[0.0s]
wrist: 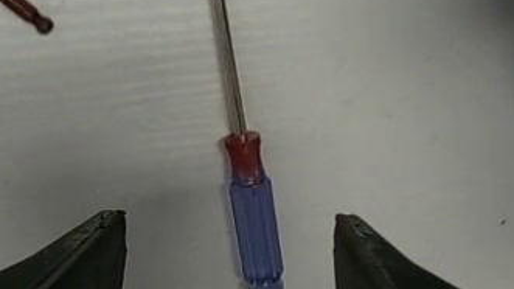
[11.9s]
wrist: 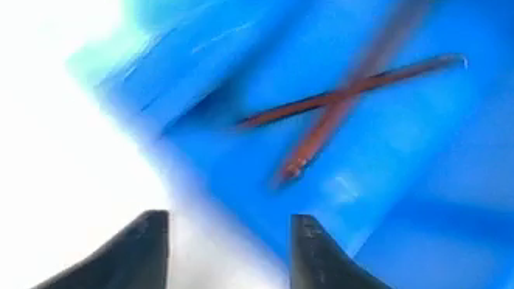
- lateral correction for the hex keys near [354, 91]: Right.
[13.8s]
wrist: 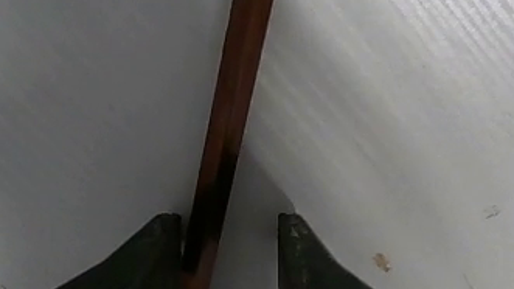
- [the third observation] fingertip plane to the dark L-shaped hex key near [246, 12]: 0.02 m.
